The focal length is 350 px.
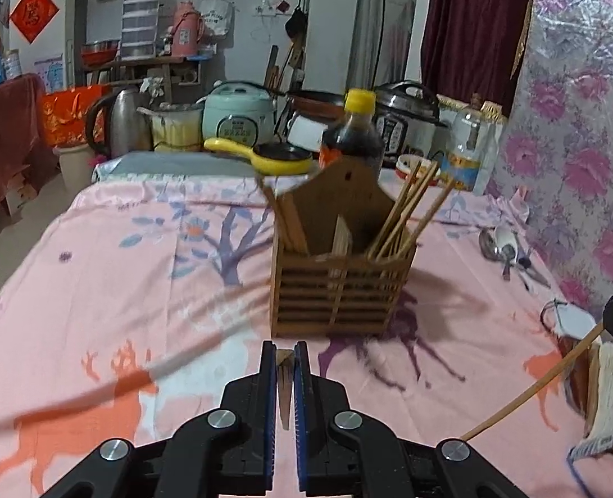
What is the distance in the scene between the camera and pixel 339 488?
6.4 centimetres

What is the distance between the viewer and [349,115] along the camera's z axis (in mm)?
369

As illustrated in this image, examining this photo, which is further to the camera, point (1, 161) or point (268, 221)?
point (1, 161)

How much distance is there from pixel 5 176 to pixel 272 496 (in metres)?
1.952

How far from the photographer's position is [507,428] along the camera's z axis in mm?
307

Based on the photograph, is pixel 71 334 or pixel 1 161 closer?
pixel 71 334

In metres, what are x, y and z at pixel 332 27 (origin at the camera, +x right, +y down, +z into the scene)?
(0.196, -1.493, 1.987)

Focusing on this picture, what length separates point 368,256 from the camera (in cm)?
35.5

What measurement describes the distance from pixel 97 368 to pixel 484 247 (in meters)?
0.679

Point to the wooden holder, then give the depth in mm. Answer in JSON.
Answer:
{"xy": [340, 287], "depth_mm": 368}

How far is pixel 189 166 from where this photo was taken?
82.1cm

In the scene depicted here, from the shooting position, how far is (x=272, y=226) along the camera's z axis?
599mm

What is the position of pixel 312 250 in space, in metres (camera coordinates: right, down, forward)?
(0.007, 0.002, 0.398)

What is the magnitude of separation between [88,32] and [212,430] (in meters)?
2.839

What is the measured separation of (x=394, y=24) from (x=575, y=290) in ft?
6.919

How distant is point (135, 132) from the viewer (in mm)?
908

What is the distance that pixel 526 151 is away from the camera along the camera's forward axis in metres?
0.702

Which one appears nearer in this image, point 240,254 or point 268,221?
point 240,254
